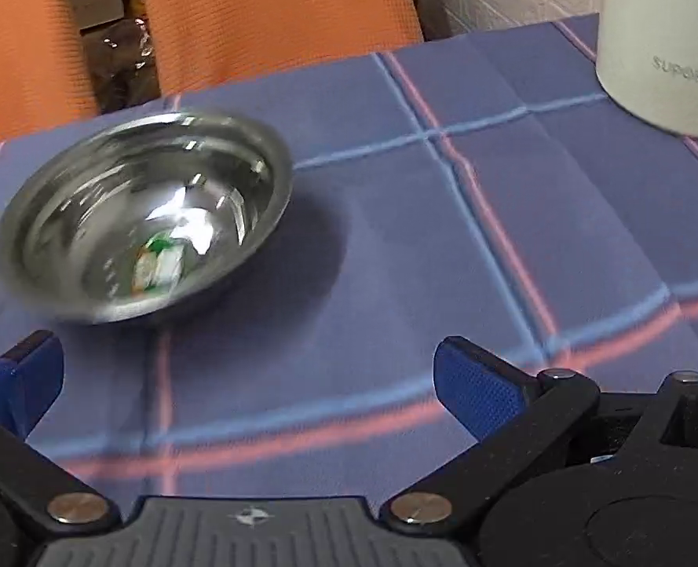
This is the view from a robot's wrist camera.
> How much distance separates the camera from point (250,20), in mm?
753 mm
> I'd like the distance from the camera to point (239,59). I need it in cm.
77.4 cm
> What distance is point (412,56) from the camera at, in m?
0.402 m
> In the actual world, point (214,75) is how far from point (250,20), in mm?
94 mm
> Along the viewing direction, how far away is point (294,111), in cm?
36.7 cm
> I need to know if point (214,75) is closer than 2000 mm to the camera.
yes
